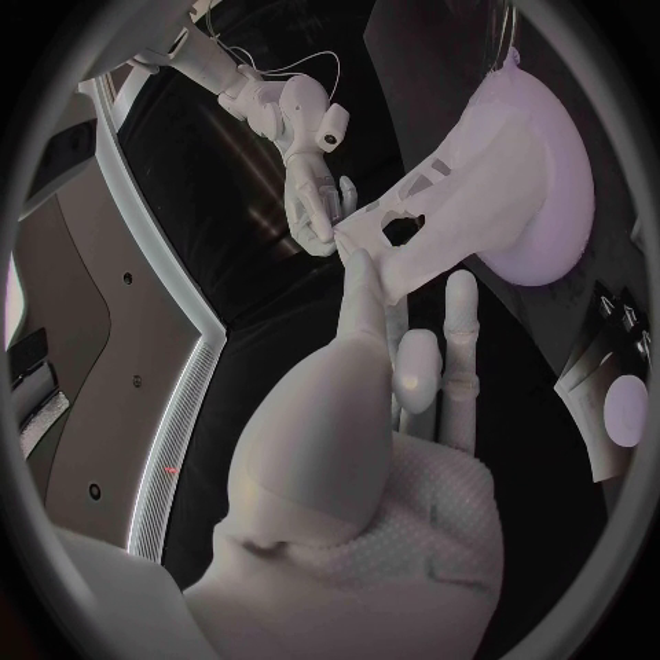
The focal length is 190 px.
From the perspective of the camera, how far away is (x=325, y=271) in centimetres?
122.0

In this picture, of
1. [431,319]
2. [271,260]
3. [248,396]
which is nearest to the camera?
[431,319]

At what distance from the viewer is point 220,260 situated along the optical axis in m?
1.145

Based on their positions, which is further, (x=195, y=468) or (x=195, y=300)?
(x=195, y=300)

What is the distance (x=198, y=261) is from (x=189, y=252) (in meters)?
0.098

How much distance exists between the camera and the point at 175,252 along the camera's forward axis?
1.078 meters

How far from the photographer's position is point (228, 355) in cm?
125.5

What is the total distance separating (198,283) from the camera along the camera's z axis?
1241mm

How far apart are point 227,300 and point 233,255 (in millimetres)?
337

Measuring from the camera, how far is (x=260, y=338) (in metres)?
1.166

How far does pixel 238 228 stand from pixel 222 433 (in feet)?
3.217

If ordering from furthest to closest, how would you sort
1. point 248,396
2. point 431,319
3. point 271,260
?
point 271,260, point 248,396, point 431,319

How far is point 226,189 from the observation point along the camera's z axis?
34.80 inches

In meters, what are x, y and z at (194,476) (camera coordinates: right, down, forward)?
(-0.756, 0.629, 0.736)

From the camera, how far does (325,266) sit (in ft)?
4.050

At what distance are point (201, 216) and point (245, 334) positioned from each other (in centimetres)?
74.0

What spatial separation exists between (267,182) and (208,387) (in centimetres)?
115.5

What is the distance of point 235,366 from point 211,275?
59.6 centimetres

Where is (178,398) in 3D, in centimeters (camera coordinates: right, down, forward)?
(-98.9, 33.5, 92.1)

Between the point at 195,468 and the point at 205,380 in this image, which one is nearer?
the point at 195,468

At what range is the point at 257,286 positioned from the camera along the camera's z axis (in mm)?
1290

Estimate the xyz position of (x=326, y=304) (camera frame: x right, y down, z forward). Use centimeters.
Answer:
(-3.8, -12.2, 102.9)

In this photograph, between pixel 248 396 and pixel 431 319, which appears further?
pixel 248 396
